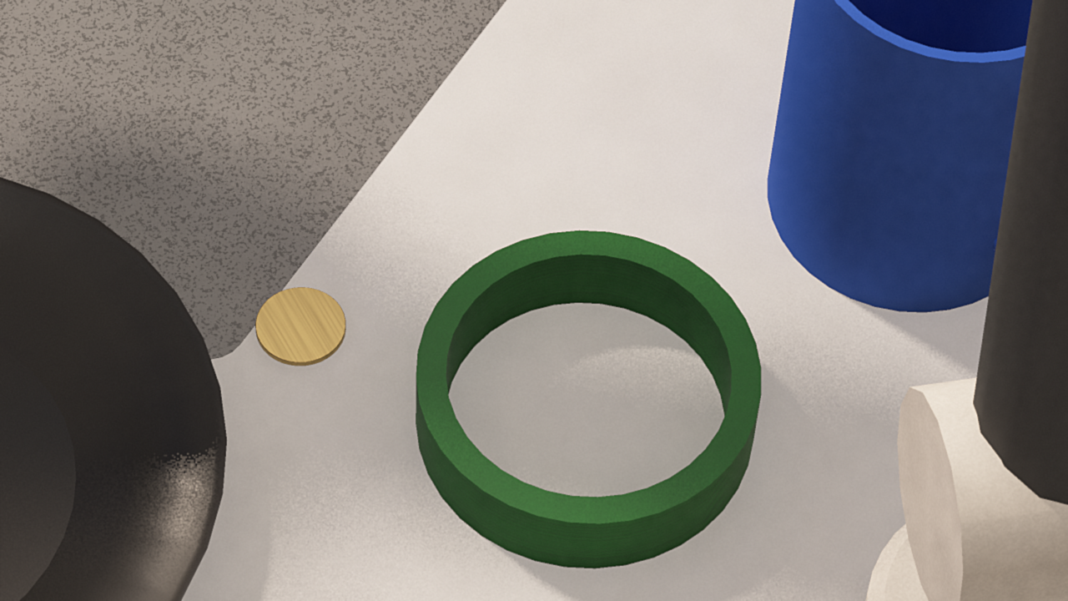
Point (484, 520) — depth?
0.871 m.
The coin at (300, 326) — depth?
0.911 m.
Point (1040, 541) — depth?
0.754 m.
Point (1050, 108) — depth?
0.674 m.
